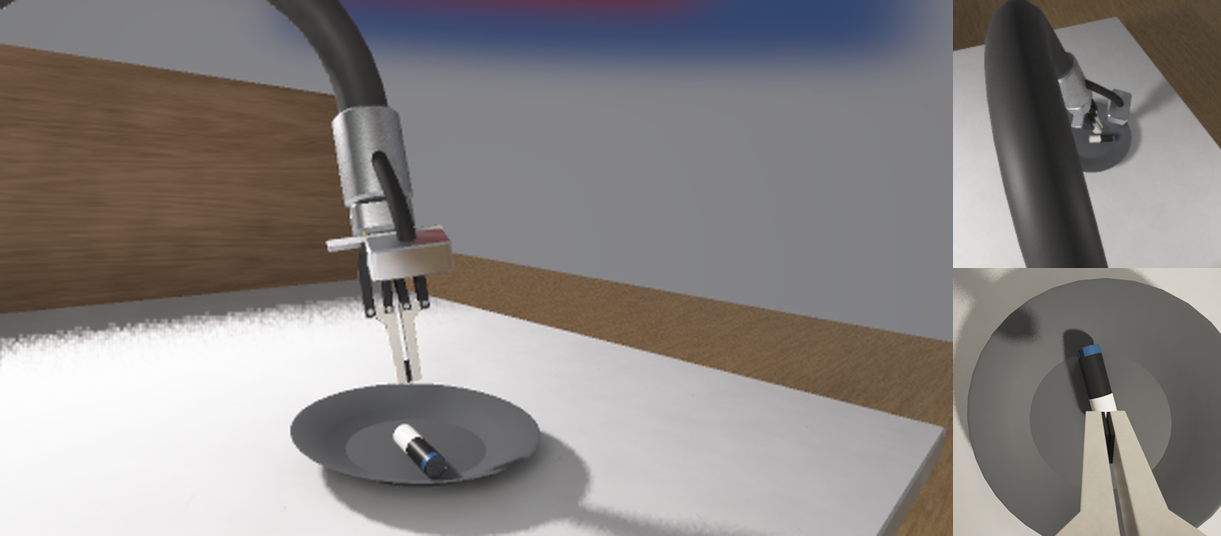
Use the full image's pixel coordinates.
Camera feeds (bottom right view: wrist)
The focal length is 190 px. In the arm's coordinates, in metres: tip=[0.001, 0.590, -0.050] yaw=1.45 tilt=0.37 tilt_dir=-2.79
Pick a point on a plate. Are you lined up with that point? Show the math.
Plate: at (1052, 400)
Going straight down, the gripper lands at: (1109, 407)
Offset right in the image ≈ -0.048 m
Offset up in the image ≈ 0.001 m
Image right, in the arm's axes = (cos(yaw), sin(yaw)) = (cos(1.45), sin(1.45)) = (0.121, 0.993)
Image up, in the arm's axes = (-sin(yaw), cos(yaw)) = (-0.993, 0.121)
Move = offset right × image right + offset up × image up = -0.048 × (0.121, 0.993) + 0.001 × (-0.993, 0.121) = (-0.007, -0.048) m
New position = tip + move = (0.001, 0.590) + (-0.007, -0.048) = (-0.006, 0.542) m
Distance to move = √((-0.007)² + (-0.048)²) = 0.049 m
Lined up (within 0.02 m)? 0.049 ≥ 0.02, so no
